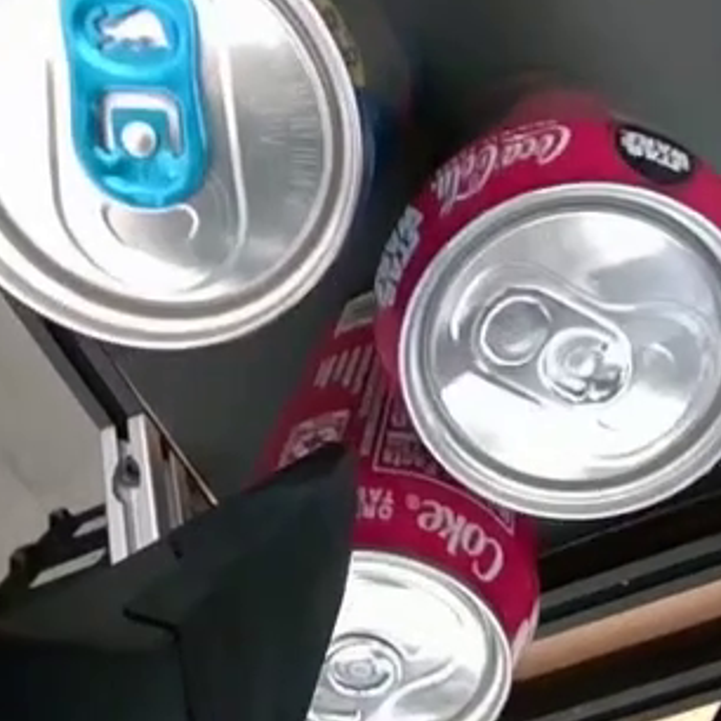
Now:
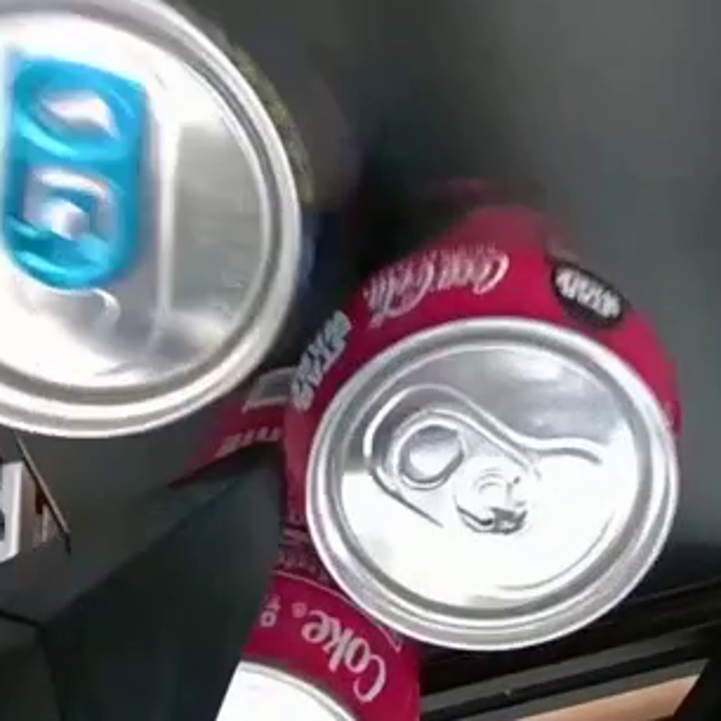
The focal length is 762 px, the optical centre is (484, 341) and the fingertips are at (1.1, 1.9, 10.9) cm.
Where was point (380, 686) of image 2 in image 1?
[499, 567]
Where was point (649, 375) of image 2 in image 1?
out of view
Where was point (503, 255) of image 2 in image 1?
[563, 127]
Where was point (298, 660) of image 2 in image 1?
[417, 547]
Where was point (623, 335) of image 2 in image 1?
[696, 189]
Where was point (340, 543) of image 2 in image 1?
[444, 432]
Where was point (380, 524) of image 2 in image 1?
[478, 407]
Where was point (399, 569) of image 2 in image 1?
[502, 449]
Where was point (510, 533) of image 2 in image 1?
[605, 401]
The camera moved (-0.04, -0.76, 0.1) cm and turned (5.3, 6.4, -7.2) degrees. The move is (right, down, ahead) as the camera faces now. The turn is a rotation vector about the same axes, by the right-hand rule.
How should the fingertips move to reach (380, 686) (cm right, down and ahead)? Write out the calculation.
In image 1: (499, 567)
Lens distortion: small
Corrected for the turn = (499, 567) rotated by (-5.3, -6.4, 7.2) degrees = (379, 642)
Disparity in y = 642 - 686 = -44 px
Pixels from centre = 642 - 341 = 301 px
Depth = (focal length * move down - pixels from centre * move ahead) / disparity = (762 * (-0.76) - 301 * 0.1) / (-44) = (-579.12 - 30.1) / (-44) = -609.22 / (-44) = 13.8 cm
Right of the camera = (x - centre x) * depth / focal length = (380 - 484) * 13.8 / 762 = -1.9 cm
Down from the camera = (y - centre y) * depth / focal length = (686 - 341) * 13.8 / 762 = 6.2 cm
Offset = (right, down, depth) - fingertips = (-1.9, 6.2, 13.8) - (1.1, 1.9, 10.9) = (-3.0, 4.3, 2.9) cm
Is that point where the fingertips would close? no
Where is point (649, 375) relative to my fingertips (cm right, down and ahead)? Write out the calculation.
In image 1: out of view, so can't triangulate
Estimated depth ≈ 11.2 cm
Right of the camera = (x - centre x) * depth / focal length = (649 - 484) * 11.2 / 762 = 2.4 cm
Down from the camera = (y - centre y) * depth / focal length = (375 - 341) * 11.2 / 762 = 0.5 cm
Offset = (right, down, depth) - fingertips = (2.4, 0.5, 11.2) - (1.1, 1.9, 10.9) = (1.3, -1.4, 0.3) cm
Is that point where the fingertips would close? maybe
